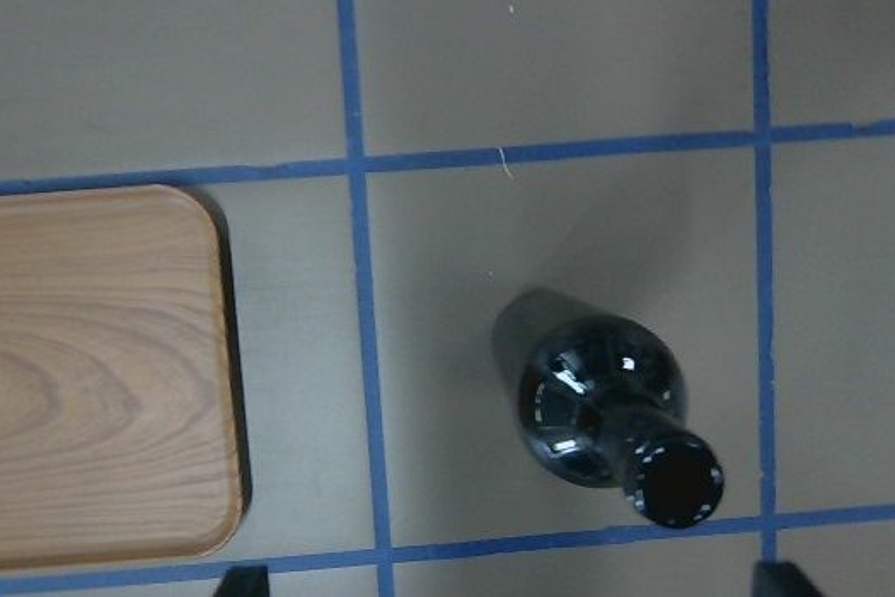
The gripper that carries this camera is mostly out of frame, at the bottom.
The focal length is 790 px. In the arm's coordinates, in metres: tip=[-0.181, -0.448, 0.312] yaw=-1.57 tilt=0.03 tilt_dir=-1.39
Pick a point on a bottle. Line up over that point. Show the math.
Bottle: at (597, 389)
Where the gripper would land: (450, 341)
Error right in the picture ≈ 0.052 m
Error up in the picture ≈ 0.005 m, ignoring height (the point only appears below the landing spot because of the viewpoint)
Picture right, in the arm's axes = (cos(yaw), sin(yaw)) = (cos(-1.57), sin(-1.57)) = (0.001, -1.000)
Picture up, in the arm's axes = (-sin(yaw), cos(yaw)) = (1.000, 0.001)
Move = error right · picture right + error up · picture up = 0.052 · (0.001, -1.000) + 0.005 · (1.000, 0.001) = (0.005, -0.052) m
Goal = tip + move = (-0.181, -0.448) + (0.005, -0.052) = (-0.176, -0.500) m
Distance to move = √(0.005² + (-0.052)²) = 0.052 m
Lined up to begin with (within 0.02 m)? 0.052 ≥ 0.02, so no
